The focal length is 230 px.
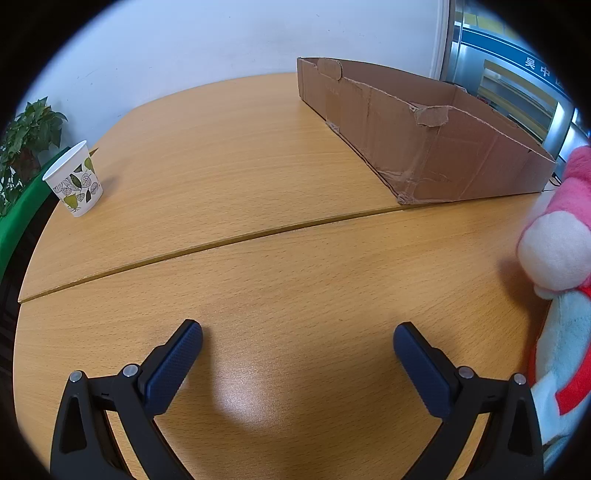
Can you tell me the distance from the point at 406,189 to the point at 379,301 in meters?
0.094

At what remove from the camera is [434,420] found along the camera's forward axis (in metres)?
0.082

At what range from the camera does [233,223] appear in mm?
162

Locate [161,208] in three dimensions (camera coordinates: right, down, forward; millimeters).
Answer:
(-120, -42, 174)

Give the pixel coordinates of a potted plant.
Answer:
[26,129]

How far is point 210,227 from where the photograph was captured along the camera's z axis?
0.160m

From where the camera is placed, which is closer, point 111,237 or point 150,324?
point 150,324

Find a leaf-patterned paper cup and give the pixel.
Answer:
(74, 184)

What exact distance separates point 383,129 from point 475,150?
0.083 meters

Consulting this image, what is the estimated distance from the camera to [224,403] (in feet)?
0.306

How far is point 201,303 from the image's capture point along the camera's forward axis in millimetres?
126

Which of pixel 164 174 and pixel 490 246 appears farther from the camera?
pixel 164 174

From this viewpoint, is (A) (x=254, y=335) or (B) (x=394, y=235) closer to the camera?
(A) (x=254, y=335)

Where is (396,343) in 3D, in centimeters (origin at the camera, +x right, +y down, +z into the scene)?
(5.2, 4.6, 10.4)

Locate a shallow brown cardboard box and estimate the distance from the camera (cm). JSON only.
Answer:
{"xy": [436, 147], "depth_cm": 12.5}

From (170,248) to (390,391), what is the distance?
0.169 metres

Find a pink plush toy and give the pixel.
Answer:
[565,229]

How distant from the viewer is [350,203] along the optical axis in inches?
6.87

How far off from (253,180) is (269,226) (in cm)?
5.9

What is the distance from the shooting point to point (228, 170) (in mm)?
203

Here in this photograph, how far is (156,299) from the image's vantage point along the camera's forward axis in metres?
0.126
